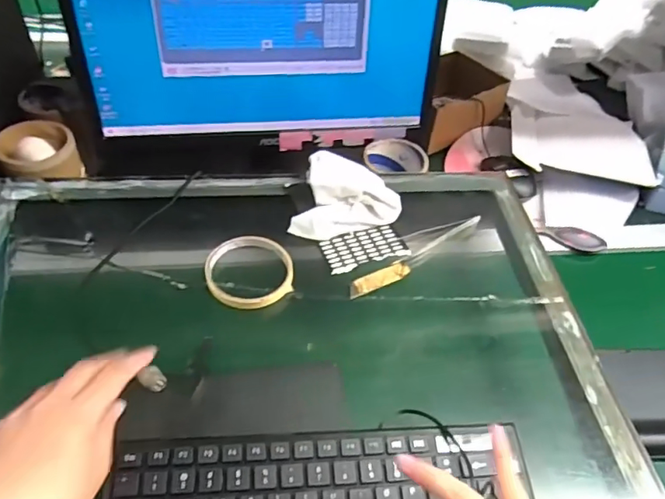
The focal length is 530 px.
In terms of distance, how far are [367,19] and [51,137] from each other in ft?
1.352

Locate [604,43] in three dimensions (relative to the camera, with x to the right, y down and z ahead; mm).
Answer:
(474, -358, 928)

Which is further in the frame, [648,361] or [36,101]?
[36,101]

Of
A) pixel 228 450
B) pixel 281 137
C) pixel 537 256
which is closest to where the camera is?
pixel 228 450

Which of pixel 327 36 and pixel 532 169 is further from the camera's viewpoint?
pixel 532 169

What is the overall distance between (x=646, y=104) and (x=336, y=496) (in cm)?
80.4

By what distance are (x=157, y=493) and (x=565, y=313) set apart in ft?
1.319

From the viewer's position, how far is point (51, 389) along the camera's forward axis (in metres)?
0.334

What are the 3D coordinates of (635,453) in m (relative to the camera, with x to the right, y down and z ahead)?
(0.247, 0.166, 0.435)

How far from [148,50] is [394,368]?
1.510 feet

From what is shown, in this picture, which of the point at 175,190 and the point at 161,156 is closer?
the point at 175,190

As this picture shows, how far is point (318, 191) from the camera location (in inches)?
22.42

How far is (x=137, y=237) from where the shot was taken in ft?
1.801

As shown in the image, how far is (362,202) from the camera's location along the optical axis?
573 mm

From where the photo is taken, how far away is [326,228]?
56.2 centimetres

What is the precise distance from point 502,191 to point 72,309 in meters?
0.483

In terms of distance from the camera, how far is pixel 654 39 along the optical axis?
0.932 m

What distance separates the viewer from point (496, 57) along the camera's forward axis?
0.903 meters

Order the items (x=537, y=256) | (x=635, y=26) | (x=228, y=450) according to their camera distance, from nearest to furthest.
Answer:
(x=228, y=450) < (x=537, y=256) < (x=635, y=26)

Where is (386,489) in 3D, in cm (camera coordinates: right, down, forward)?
(3.8, 17.0, 37.8)

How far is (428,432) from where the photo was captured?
405 millimetres

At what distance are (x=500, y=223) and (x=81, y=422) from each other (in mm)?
481

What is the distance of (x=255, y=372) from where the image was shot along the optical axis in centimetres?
54.3
